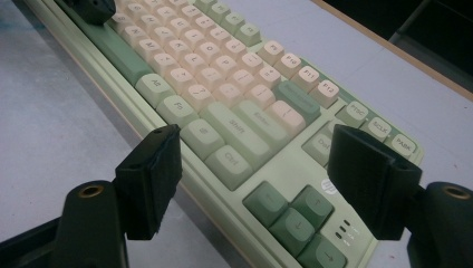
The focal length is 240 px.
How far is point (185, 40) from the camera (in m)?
0.194
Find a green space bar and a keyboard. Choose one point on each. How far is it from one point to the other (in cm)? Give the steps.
Green space bar: pixel (112, 46), depth ≈ 16.7 cm
Keyboard: pixel (187, 69), depth ≈ 17.6 cm
Gap across the image ≈ 5.3 cm
Depth gap = 17.6 - 16.7 = 0.9 cm
Total distance = √(gap across the image² + depth gap²) = √(5.3² + 0.9²) = 5.4 cm
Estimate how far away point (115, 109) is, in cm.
16.9
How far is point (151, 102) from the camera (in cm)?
15.3
